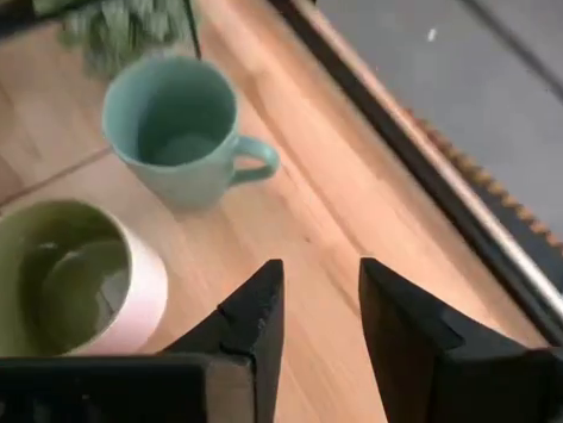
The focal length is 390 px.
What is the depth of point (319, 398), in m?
0.287
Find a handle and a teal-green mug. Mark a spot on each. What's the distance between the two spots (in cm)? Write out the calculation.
Handle: pixel (250, 148), depth ≈ 26.0 cm
Teal-green mug: pixel (170, 105), depth ≈ 29.3 cm
Difference across the image ≈ 7.4 cm
Depth difference = 29.3 - 26.0 = 3.3 cm
Total distance = sqrt(difference across the image^2 + depth difference^2) = sqrt(7.4^2 + 3.3^2) = 8.1 cm
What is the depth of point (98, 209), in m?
0.231
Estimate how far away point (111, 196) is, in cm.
32.7
